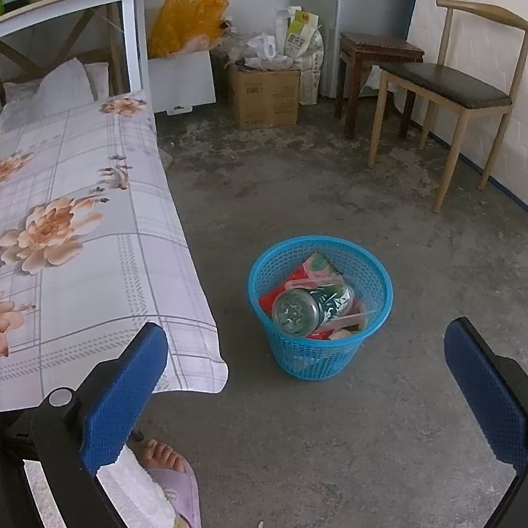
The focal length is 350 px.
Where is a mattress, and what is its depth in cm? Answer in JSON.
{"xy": [26, 258], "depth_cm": 24.6}
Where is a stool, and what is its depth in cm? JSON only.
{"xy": [361, 49], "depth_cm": 121.2}
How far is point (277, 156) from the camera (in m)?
1.341
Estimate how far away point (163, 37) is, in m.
1.404
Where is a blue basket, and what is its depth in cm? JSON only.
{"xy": [305, 359], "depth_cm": 57.8}
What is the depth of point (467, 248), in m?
0.993
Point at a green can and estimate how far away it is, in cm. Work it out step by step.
Location: (299, 308)
Edge pixels: (310, 288), (316, 329)
Size in the image = √((316 − 310)² + (329 − 288)²) = 41 px
Physical size ≈ 6.0 cm
Depth = focal length × physical size / size in the image = 350 × 6.0 / 41 = 51.2 cm
